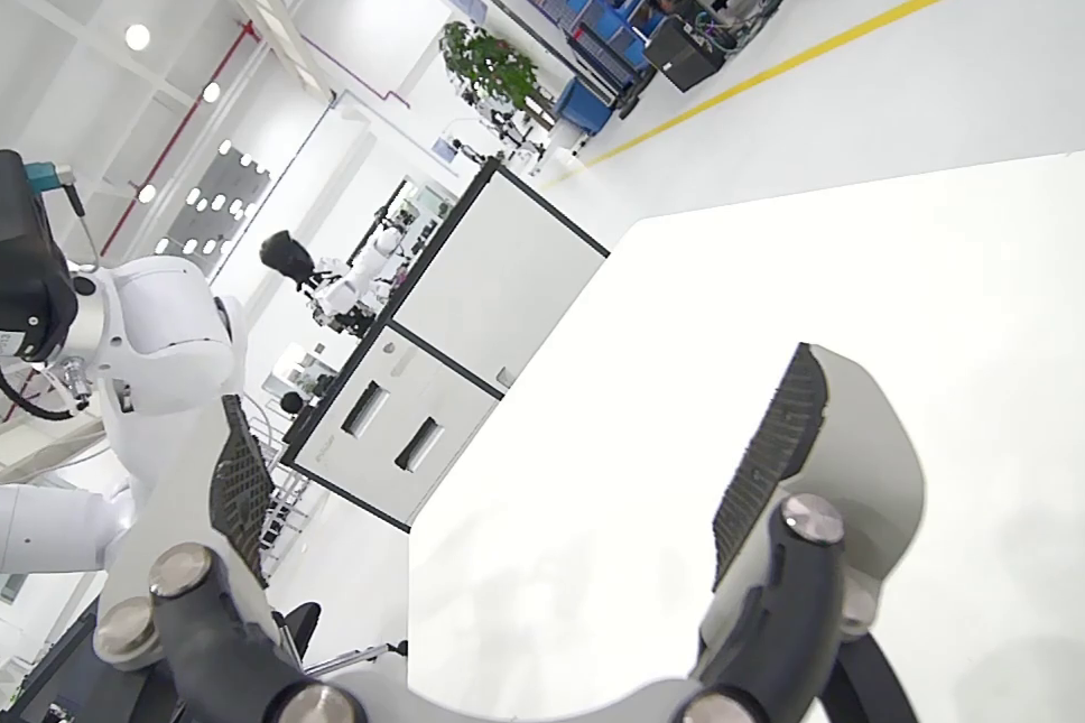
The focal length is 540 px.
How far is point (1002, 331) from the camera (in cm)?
24.0
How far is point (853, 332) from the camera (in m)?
0.323
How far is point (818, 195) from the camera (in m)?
0.451
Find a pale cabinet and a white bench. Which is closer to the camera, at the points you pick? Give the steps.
Pale cabinet: pixel (519, 252), depth ≈ 102.5 cm
White bench: pixel (1011, 299), depth ≈ 24.5 cm
Compare the depths: 24.5 < 102.5
Closer to the camera: white bench
